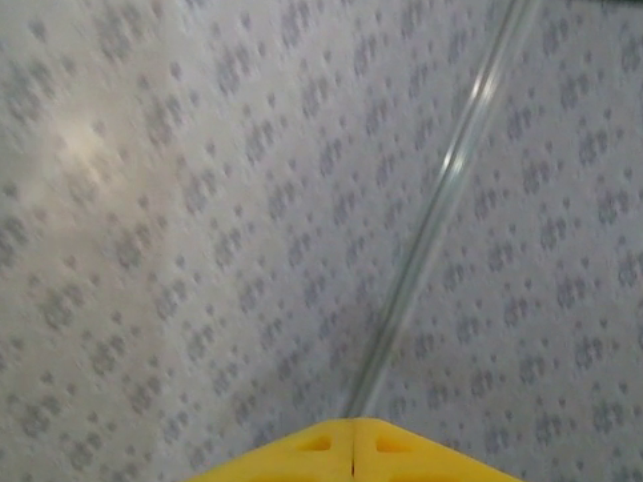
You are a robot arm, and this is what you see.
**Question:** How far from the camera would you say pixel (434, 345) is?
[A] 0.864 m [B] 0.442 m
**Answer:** [A] 0.864 m

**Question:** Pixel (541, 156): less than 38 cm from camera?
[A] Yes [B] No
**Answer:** [B] No

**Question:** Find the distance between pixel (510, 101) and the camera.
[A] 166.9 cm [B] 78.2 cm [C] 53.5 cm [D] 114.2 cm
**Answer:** [B] 78.2 cm

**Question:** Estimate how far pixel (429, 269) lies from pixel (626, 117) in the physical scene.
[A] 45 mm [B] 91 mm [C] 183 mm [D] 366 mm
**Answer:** [D] 366 mm

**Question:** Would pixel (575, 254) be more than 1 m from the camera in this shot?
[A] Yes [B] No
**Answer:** [B] No

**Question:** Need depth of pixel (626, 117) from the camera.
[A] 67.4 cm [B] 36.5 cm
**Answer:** [A] 67.4 cm

